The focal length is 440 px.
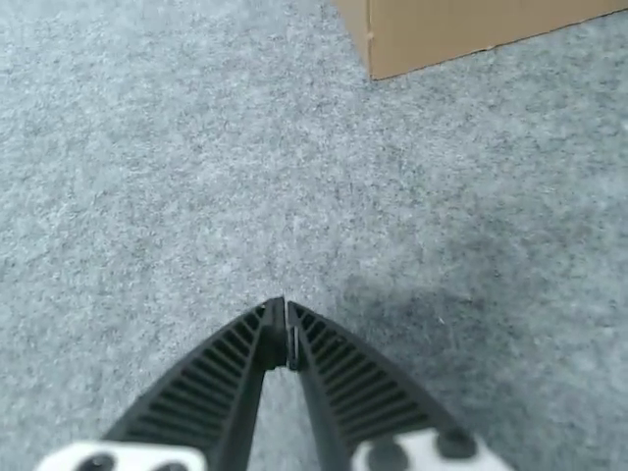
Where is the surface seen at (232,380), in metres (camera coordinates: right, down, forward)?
(-0.018, 0.032, 0.097)

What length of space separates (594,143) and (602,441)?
0.130 m

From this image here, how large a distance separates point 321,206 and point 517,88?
12.0cm

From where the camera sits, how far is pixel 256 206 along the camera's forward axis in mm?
220

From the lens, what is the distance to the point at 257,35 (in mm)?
287

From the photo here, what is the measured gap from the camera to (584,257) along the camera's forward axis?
0.181m

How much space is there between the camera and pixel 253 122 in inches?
9.81

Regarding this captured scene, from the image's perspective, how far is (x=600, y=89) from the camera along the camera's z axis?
221mm

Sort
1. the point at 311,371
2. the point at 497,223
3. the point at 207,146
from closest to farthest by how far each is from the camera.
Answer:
1. the point at 311,371
2. the point at 497,223
3. the point at 207,146

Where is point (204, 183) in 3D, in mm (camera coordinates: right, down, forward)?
(-57, -28, 233)

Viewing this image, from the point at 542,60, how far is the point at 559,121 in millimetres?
43

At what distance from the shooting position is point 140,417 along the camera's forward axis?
0.084 m

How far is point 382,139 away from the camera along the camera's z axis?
22.8 centimetres

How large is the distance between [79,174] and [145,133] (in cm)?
4.3

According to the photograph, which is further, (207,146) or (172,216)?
(207,146)

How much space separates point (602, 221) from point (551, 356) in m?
0.065

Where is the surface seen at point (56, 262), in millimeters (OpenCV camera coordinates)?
(-128, 13, 223)

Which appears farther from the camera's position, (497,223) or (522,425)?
(497,223)

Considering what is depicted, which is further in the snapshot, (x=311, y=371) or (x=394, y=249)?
(x=394, y=249)

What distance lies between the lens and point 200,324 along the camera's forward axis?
0.194 metres

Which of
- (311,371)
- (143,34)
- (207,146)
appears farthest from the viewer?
(143,34)

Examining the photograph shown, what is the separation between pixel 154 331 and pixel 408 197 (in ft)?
0.427

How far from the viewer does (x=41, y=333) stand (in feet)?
0.672
